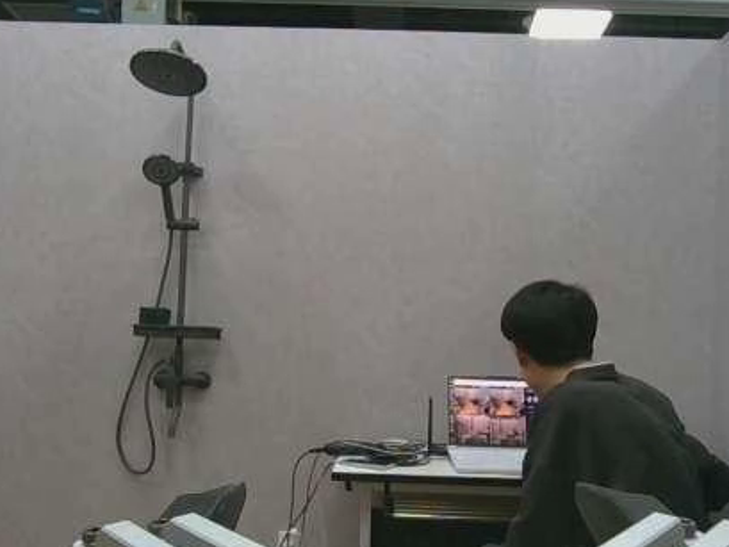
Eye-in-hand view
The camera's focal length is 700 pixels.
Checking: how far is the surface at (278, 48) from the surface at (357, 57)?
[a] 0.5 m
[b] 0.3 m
b
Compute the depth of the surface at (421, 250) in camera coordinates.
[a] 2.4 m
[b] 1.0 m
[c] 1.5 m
a
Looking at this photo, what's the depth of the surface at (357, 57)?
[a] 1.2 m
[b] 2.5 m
b
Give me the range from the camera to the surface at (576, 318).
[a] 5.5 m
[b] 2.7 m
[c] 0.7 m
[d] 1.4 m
d
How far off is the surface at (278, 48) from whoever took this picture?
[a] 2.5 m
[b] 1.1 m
a
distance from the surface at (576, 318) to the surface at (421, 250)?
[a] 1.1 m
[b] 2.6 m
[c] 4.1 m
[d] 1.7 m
a
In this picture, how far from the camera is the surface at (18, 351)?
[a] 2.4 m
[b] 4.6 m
a
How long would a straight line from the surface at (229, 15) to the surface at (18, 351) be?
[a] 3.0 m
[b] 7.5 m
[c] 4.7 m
a
